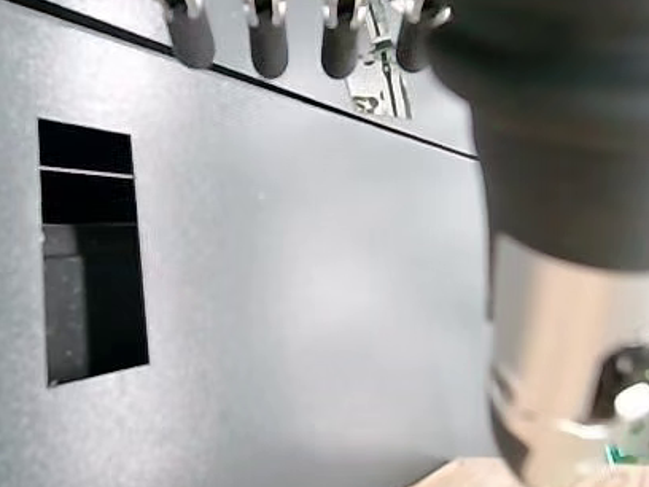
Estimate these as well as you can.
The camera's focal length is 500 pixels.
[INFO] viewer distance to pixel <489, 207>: 67 mm
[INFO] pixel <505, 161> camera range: 60 mm
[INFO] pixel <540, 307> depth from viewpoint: 66 mm
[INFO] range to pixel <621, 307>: 61 mm
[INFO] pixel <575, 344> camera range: 65 mm
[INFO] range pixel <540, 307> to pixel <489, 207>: 15 mm
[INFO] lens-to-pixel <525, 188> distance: 59 mm
